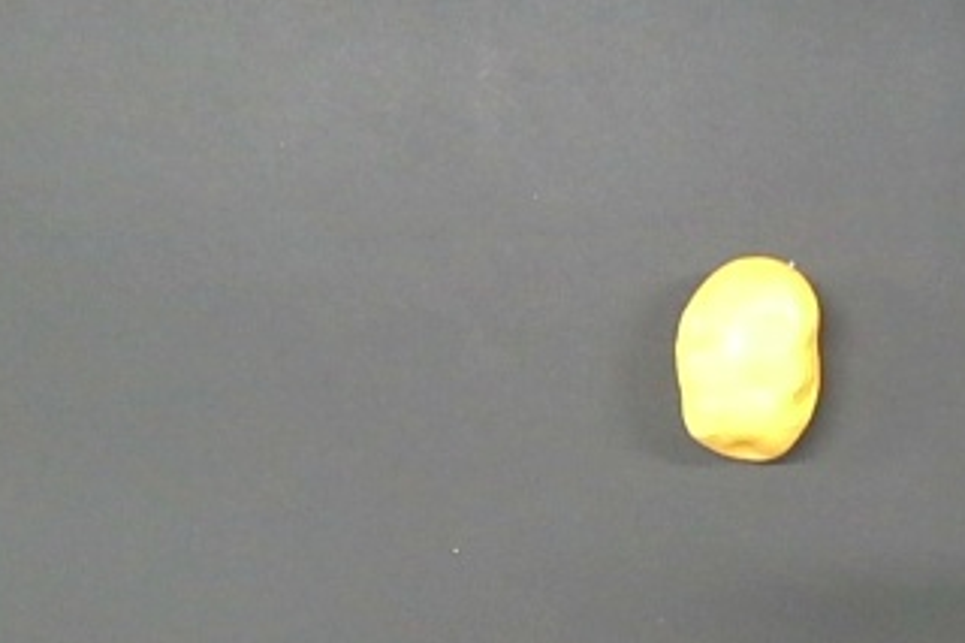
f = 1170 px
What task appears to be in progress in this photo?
No task is clearly under way, as a single yellow object simply rests on a grey surface.

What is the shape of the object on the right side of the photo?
It is an irregular, lumpy oval.

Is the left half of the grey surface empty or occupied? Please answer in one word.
Empty

In the real world, how wide is the potato at (752, 360) (inches)? Just the number.
2.7

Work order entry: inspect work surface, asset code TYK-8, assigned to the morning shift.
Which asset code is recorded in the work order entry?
TYK-8

